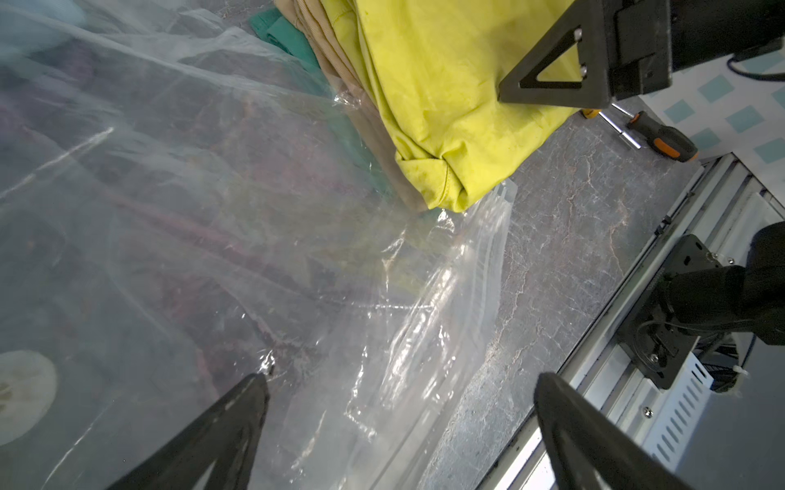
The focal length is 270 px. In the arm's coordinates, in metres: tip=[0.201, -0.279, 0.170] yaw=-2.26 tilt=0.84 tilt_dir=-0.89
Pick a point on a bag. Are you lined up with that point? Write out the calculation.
Bag: pixel (382, 297)
Spot straight below the gripper: (357, 363)
Offset right in the image ~ 0.022 m
Offset up in the image ~ 0.055 m
Image right, in the arm's axes = (cos(yaw), sin(yaw)) = (cos(-2.26), sin(-2.26)) = (-0.636, -0.772)
Image up, in the arm's axes = (-sin(yaw), cos(yaw)) = (0.772, -0.636)
Move = offset right * image right + offset up * image up = 0.022 * (-0.636, -0.772) + 0.055 * (0.772, -0.636) = (0.028, -0.052) m
Goal = tip + move = (0.201, -0.279) + (0.028, -0.052) = (0.229, -0.331) m
Length of the move = sqrt(0.028**2 + (-0.052)**2) = 0.059 m
Lined up (within 0.02 m)? 0.059 >= 0.02, so no
